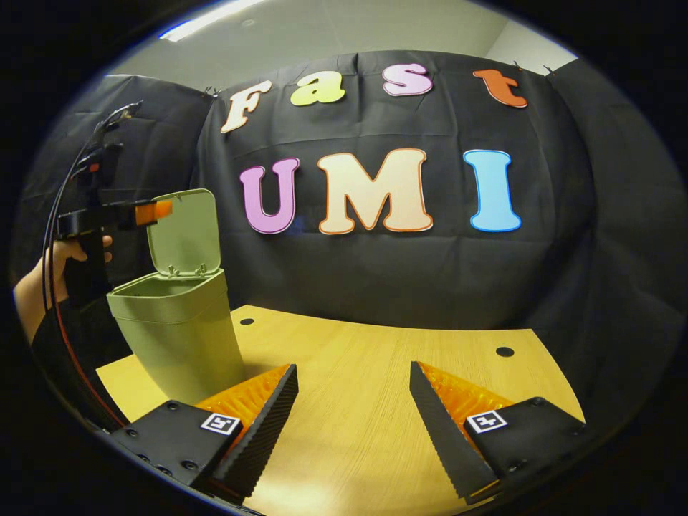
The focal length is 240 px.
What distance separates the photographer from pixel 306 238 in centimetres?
78.5

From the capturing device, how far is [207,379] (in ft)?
0.942

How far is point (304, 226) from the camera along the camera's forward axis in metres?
0.782

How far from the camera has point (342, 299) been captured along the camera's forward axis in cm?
77.3

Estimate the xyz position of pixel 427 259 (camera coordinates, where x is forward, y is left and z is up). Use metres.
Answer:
(0.659, -0.243, 0.001)

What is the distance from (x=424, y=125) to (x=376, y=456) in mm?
936

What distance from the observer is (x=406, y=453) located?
230mm

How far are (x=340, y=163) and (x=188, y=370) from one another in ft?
2.436

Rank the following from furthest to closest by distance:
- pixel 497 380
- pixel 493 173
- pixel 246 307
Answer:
pixel 246 307, pixel 493 173, pixel 497 380

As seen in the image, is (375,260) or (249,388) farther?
(375,260)

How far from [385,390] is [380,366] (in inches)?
3.71

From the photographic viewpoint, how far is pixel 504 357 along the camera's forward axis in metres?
0.457

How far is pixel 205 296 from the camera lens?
312 millimetres

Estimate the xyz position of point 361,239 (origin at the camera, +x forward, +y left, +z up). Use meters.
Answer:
(0.721, -0.054, 0.068)

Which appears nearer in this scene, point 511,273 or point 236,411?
point 236,411

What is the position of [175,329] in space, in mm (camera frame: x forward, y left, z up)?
(251, 236, -104)

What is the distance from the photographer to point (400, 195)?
662 mm

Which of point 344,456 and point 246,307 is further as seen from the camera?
point 246,307

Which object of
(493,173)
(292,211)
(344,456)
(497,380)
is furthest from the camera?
(292,211)

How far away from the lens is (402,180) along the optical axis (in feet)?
2.151

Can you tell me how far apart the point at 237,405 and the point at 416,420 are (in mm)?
381

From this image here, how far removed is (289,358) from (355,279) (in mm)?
343

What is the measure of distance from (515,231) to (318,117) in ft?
2.575
